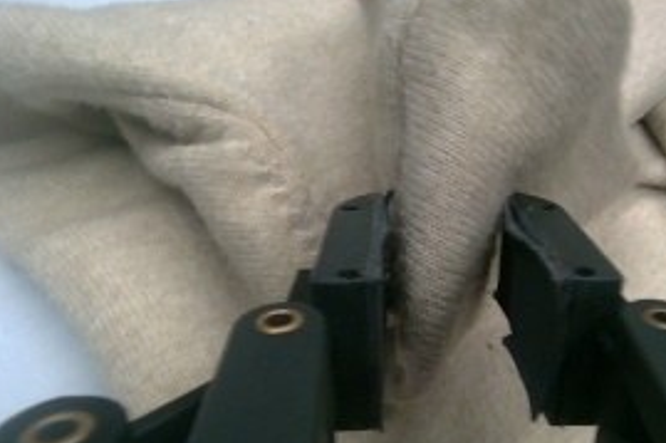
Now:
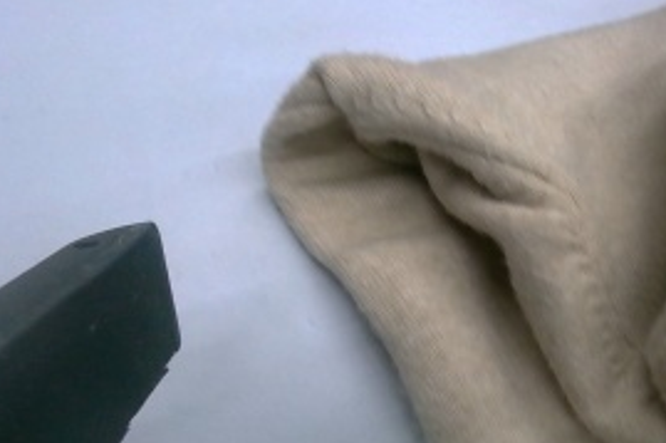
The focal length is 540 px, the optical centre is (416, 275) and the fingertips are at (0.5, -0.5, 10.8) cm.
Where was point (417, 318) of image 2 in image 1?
[105, 296]
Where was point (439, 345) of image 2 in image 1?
[132, 321]
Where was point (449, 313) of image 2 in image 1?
[153, 283]
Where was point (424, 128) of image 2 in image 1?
[69, 77]
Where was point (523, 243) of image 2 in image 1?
[201, 184]
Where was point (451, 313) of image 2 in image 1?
[157, 283]
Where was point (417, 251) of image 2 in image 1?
[121, 224]
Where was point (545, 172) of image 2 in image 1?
[219, 99]
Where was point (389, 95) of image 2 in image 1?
[16, 43]
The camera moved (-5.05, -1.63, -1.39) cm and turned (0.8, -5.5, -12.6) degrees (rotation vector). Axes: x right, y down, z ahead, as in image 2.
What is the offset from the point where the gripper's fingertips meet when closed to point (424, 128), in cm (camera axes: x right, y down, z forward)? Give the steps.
Same point in image 1: (69, 77)
Lens distortion: small
Corrected for the turn = (69, 77) rotated by (-0.8, 5.5, 12.6) degrees = (186, 34)
Shift in x = 186 - 424 = -238 px
Pixels from centre = 186 - 416 = -230 px
Depth = (focal length * move right - pixels from centre * move ahead) / shift = (540 * (-5.05) - (-230) * (-1.39)) / (-238) = (-2727 - 319.7) / (-238) = -3046.7 / (-238) = 12.8 cm
Right of the camera = (x - centre x) * depth / focal length = (424 - 416) * 12.8 / 540 = 0.2 cm
Down from the camera = (y - centre y) * depth / focal length = (128 - 275) * 12.8 / 540 = -3.5 cm
From the fingertips = (right, down, depth) - fingertips = (0.2, -3.5, 12.8) - (0.5, -0.5, 10.8) = (-0.3, -3.0, 2.0) cm
Between the fingers? no
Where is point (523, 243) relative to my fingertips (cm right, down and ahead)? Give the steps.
Same point in image 1: (201, 184)
Lens distortion: small
Corrected for the turn = (201, 184) rotated by (-0.8, 5.5, 12.6) degrees = (282, 157)
Shift in x = 282 - 523 = -241 px
Pixels from centre = 282 - 416 = -134 px
Depth = (focal length * move right - pixels from centre * move ahead) / shift = (540 * (-5.05) - (-134) * (-1.39)) / (-241) = (-2727 - 186.26) / (-241) = -2913.26 / (-241) = 12.1 cm
Right of the camera = (x - centre x) * depth / focal length = (523 - 416) * 12.1 / 540 = 2.4 cm
Down from the camera = (y - centre y) * depth / focal length = (243 - 275) * 12.1 / 540 = -0.7 cm
From the fingertips = (right, down, depth) - fingertips = (2.4, -0.7, 12.1) - (0.5, -0.5, 10.8) = (1.9, -0.2, 1.3) cm
Between the fingers? maybe
